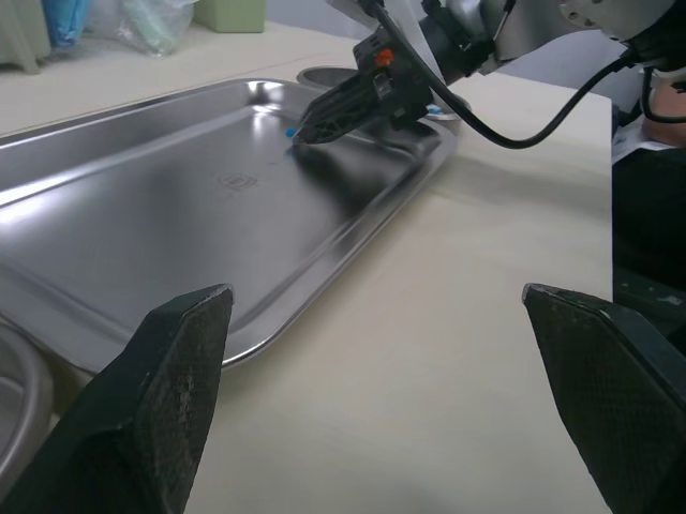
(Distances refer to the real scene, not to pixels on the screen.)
Q: The spot at (215,271) from the spot at (391,94), distance?
A: Roughly 16.5 cm
Q: Could you check which is nearer to the camera, the spot at (399,101) or the spot at (240,233)?
A: The spot at (240,233)
Q: I'd like to know which is nearer the camera: the spot at (50,416) or the spot at (326,72).
A: The spot at (50,416)
Q: What's the camera's distance to the spot at (391,94)?
A: Roughly 27.5 cm
Q: Please determine how far apart the spot at (326,72) and the spot at (240,233) are.
A: Roughly 30.0 cm
Q: need distance the spot at (561,205) to the spot at (50,416)
A: Roughly 31.6 cm
Q: what depth is the spot at (215,271) at
A: Roughly 19.8 cm
Q: I'd like the distance from the camera to the spot at (561,205).
A: Roughly 30.5 cm
